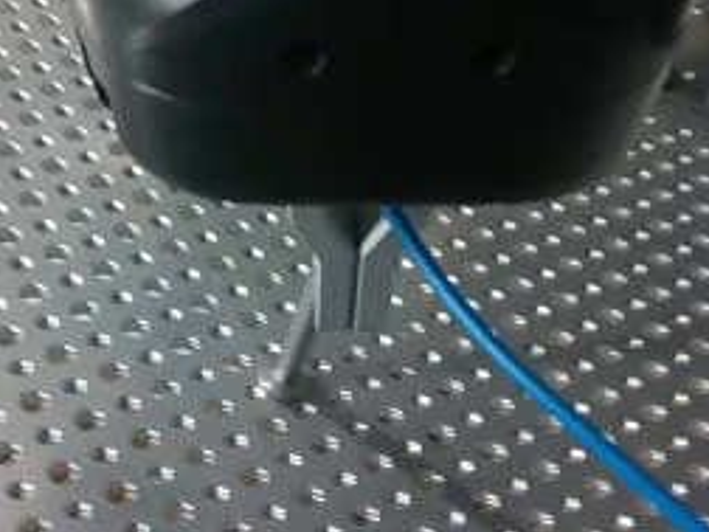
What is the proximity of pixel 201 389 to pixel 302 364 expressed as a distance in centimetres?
3.8

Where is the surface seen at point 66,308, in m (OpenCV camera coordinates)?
(-0.106, 0.016, 0.309)

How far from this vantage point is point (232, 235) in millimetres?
346

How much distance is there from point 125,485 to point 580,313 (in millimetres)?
198

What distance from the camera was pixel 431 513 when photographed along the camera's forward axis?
299 millimetres

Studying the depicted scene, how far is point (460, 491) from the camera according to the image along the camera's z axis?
30.6cm

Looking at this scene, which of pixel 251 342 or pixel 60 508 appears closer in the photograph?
pixel 60 508

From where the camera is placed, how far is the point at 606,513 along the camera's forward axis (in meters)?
0.32

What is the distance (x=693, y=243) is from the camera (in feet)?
1.32

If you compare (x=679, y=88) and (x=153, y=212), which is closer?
(x=153, y=212)

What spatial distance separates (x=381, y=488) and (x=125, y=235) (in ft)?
0.46

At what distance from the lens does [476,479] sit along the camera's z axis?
1.018 feet

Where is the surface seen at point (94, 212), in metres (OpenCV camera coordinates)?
(-0.104, -0.022, 0.336)

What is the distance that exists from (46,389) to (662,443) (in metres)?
0.23

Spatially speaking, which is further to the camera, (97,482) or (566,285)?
(566,285)

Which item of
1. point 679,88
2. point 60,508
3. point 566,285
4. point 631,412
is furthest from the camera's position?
point 679,88

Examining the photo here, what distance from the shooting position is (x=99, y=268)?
325mm

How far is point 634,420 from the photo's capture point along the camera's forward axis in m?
0.34

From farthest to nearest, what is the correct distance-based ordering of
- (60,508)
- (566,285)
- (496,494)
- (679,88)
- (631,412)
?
(679,88) → (566,285) → (631,412) → (496,494) → (60,508)

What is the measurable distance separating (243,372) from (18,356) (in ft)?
0.26

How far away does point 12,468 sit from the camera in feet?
0.89

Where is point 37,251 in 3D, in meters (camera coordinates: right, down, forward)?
(-0.121, -0.005, 0.320)

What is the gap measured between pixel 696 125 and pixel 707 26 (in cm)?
8.4
